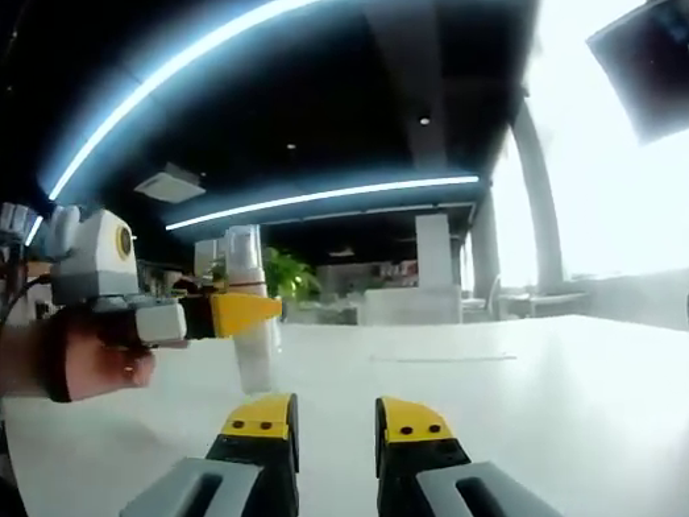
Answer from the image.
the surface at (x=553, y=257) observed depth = 185 cm
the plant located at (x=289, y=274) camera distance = 96 cm
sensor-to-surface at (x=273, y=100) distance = 239 cm
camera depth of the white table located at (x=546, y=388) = 25 cm
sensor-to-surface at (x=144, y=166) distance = 299 cm
